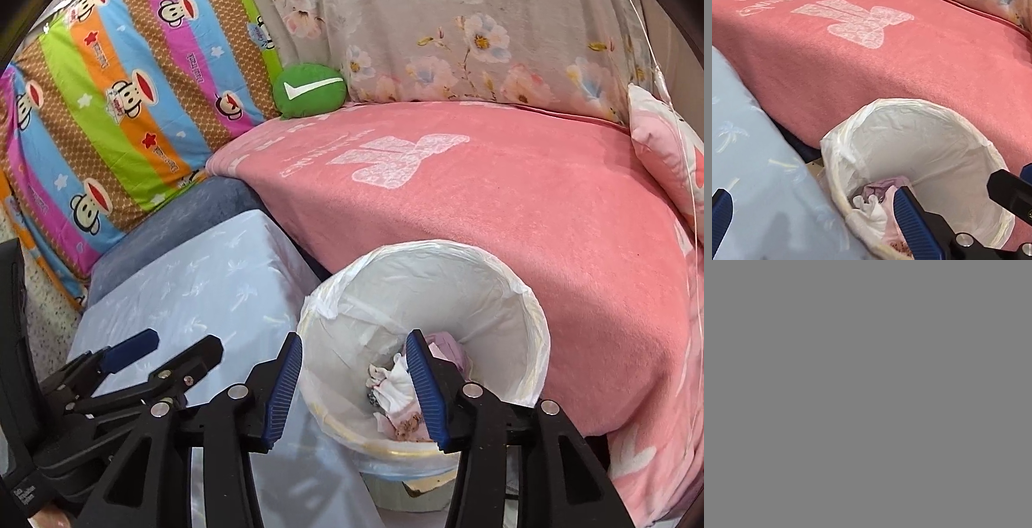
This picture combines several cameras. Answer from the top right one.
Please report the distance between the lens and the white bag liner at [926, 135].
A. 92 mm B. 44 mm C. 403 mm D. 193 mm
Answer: C. 403 mm
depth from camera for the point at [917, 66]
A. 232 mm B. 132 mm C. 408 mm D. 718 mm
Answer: C. 408 mm
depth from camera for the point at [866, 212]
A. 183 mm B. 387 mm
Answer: B. 387 mm
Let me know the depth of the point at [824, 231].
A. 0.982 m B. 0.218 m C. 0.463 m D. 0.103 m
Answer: B. 0.218 m
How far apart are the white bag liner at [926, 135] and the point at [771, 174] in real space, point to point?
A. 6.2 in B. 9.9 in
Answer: B. 9.9 in
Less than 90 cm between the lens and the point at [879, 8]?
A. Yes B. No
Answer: A. Yes
